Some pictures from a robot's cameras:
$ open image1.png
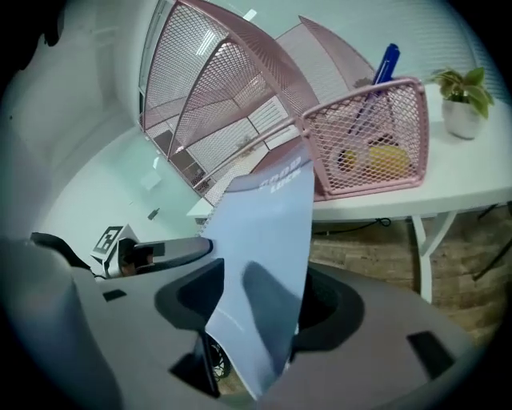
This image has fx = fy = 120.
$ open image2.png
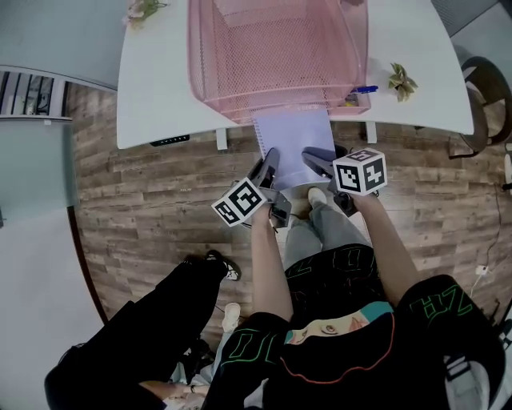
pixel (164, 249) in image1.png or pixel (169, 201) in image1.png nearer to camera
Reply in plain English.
Pixel (164, 249) in image1.png is closer to the camera.

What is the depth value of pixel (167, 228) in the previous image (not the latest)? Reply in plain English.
Roughly 1.604 m.

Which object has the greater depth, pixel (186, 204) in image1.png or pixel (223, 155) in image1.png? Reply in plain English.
Pixel (186, 204) in image1.png is further.

